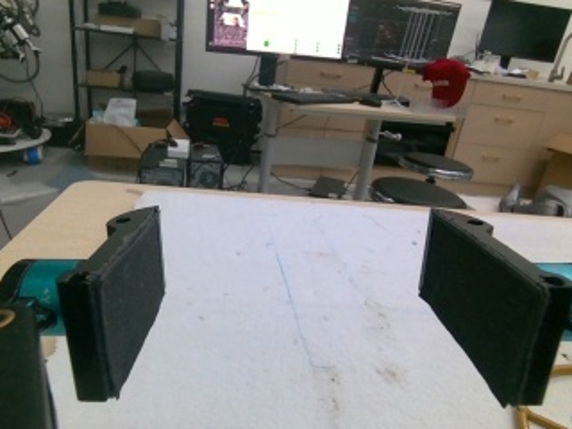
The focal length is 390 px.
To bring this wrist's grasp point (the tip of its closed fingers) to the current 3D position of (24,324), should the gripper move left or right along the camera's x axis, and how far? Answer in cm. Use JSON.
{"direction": "left", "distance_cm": 4.2}

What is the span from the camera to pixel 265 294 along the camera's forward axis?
0.281 metres

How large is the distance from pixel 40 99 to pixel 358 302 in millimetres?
3251

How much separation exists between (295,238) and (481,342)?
293 millimetres

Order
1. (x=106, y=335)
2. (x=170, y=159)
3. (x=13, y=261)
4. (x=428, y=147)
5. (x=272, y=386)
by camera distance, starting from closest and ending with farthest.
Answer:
1. (x=106, y=335)
2. (x=272, y=386)
3. (x=13, y=261)
4. (x=170, y=159)
5. (x=428, y=147)

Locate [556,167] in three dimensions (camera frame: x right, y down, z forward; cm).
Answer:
(194.7, -34.3, 294.4)

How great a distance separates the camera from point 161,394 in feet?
0.604

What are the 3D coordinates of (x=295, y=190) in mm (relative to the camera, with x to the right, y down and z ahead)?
(61, -163, 2632)

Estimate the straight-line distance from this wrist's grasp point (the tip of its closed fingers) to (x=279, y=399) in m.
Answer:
0.119

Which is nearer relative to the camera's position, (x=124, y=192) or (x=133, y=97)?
(x=124, y=192)

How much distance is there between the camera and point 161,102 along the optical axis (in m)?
2.854

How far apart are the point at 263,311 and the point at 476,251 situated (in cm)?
18.8

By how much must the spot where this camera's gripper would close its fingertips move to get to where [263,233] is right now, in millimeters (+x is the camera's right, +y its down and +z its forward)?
(-24, 12, 268)

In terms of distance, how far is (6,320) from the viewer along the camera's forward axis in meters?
0.057

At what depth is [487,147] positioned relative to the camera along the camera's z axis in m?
3.008

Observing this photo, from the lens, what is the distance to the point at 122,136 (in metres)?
2.422

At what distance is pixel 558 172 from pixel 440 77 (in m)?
1.735

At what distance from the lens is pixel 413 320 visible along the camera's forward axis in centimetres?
28.0

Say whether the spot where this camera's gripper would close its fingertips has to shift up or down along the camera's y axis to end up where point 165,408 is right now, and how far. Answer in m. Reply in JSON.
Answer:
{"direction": "down", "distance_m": 0.085}

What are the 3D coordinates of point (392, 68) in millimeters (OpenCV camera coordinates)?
(508, -703, 1906)

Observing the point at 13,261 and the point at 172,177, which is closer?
the point at 13,261

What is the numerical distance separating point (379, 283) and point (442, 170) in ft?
5.168

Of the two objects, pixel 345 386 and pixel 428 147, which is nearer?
pixel 345 386

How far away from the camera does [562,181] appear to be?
9.459 ft

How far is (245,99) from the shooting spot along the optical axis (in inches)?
98.99

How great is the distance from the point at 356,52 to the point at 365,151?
1.720ft

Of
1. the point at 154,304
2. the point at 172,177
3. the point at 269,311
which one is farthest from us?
the point at 172,177
